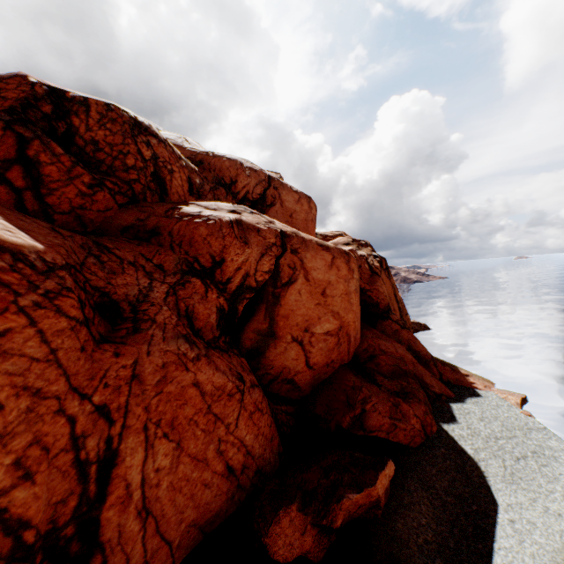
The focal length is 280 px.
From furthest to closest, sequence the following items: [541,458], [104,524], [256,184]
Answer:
[256,184]
[541,458]
[104,524]

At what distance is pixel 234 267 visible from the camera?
49.2ft

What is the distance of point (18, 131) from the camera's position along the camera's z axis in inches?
477

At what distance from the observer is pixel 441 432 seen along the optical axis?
53.8ft

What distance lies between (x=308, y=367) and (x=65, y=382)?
44.9 feet

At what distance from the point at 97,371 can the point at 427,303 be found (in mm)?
79930

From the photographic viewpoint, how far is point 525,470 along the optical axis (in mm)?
14336

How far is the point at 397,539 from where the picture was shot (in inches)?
393

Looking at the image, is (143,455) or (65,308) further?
(143,455)

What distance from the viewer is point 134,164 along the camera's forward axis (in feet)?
52.5

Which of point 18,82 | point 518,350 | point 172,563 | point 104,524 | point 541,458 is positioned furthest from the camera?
point 518,350

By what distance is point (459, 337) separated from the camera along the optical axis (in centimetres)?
4175

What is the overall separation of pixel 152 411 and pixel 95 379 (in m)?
2.19

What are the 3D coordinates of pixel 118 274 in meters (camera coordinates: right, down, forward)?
(-6.32, -0.29, 10.90)

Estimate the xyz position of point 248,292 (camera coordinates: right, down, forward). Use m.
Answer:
(-1.85, 0.57, 15.78)

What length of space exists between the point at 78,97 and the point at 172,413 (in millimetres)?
16657

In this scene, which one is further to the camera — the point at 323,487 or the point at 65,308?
the point at 323,487

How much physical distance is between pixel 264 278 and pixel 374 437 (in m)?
10.5

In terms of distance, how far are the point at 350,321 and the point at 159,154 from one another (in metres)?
17.1

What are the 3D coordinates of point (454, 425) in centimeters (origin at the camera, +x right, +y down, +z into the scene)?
(1052, 874, 1722)

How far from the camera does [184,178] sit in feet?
67.6

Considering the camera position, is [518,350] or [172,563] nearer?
[172,563]

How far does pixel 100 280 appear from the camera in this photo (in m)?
9.96
